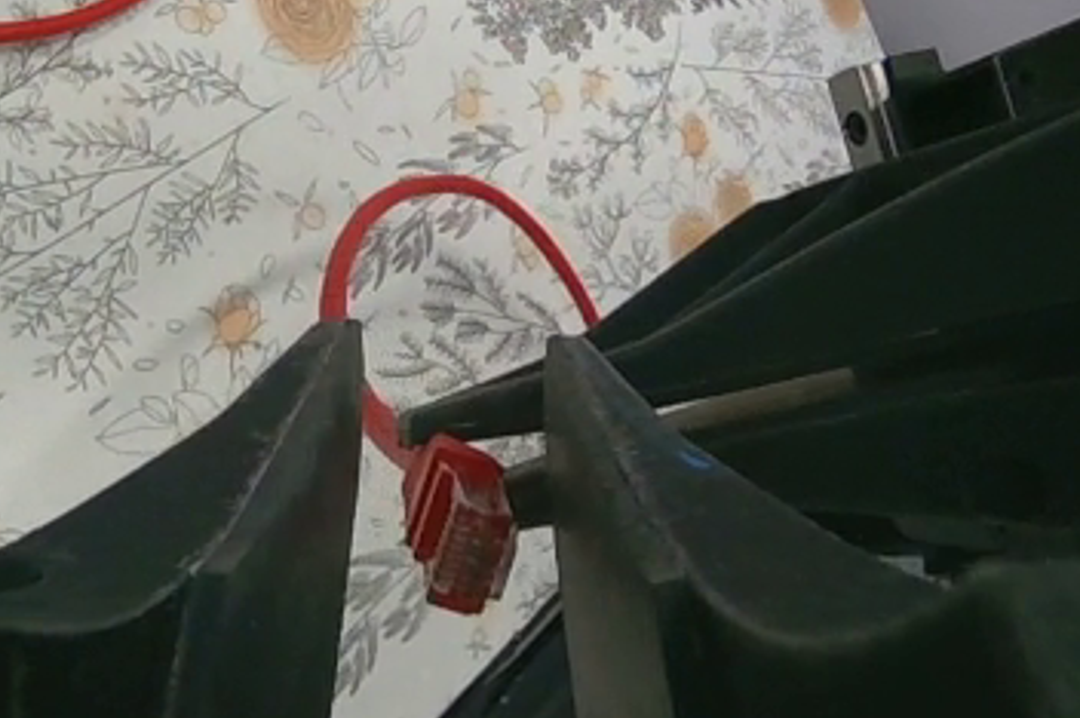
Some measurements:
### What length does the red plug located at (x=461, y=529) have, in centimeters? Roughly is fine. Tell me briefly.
The span of the red plug located at (x=461, y=529) along its longest direction is 2cm.

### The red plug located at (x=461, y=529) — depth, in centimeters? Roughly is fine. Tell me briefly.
The red plug located at (x=461, y=529) sits 15cm from the camera.

